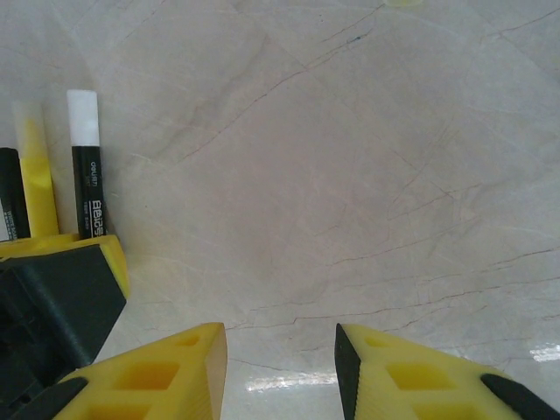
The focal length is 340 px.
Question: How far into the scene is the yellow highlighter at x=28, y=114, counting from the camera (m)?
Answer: I'd estimate 0.226m.

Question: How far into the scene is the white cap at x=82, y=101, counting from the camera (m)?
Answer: I'd estimate 0.194m.

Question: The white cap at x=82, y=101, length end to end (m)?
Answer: Around 0.031m, longest side.

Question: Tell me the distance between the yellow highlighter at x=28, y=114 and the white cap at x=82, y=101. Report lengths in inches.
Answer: Around 2.5in, point to point.

